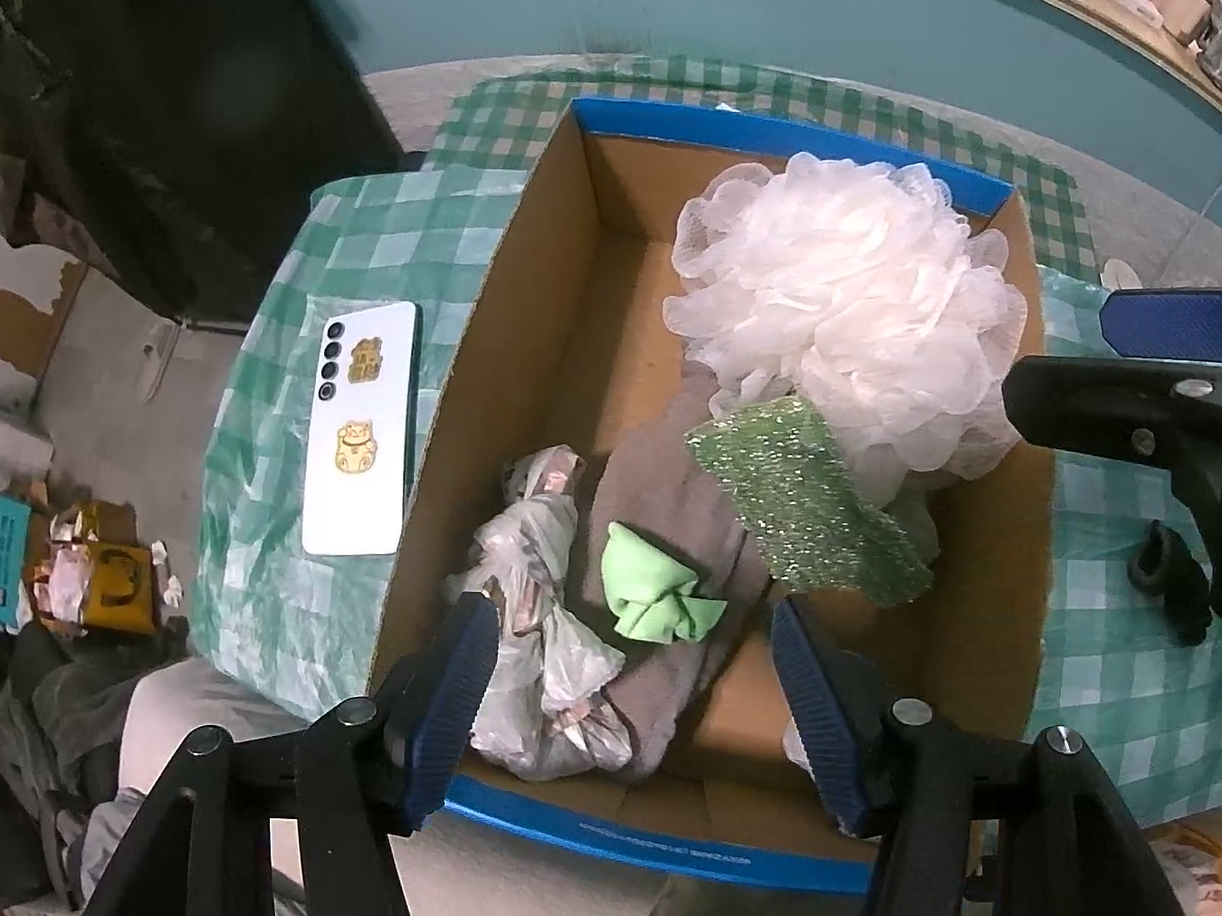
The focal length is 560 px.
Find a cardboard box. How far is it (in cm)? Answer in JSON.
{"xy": [567, 352], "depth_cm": 30.9}
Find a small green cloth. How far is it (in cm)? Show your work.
Location: (652, 597)
Opposite edges: (601, 565), (706, 634)
Size in pixels = √((706 - 601)² + (634 - 565)²) = 126 px
Real size ≈ 5.3 cm
Distance = focal length · real size / size in pixels = 560 · 5.3 / 126 = 23.6 cm
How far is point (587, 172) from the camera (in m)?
0.273
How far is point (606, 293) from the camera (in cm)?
31.8
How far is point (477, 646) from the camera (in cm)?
10.3
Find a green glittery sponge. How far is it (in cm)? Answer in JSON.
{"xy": [772, 458], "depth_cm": 19.2}
